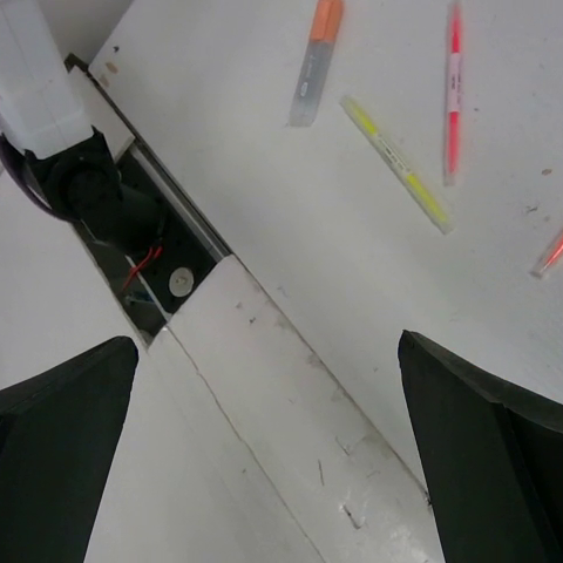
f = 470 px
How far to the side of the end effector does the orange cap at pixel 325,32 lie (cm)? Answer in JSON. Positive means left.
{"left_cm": -4.5}
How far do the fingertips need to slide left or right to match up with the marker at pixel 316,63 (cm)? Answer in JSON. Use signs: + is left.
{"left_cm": -3.7}
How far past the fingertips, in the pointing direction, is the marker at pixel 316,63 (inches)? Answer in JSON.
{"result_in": 13.0}
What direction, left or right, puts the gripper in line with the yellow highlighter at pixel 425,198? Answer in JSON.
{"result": "right"}
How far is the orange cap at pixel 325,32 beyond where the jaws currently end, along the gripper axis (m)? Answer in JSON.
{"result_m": 0.346}
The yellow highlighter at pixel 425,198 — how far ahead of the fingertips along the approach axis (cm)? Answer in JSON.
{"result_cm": 18.9}
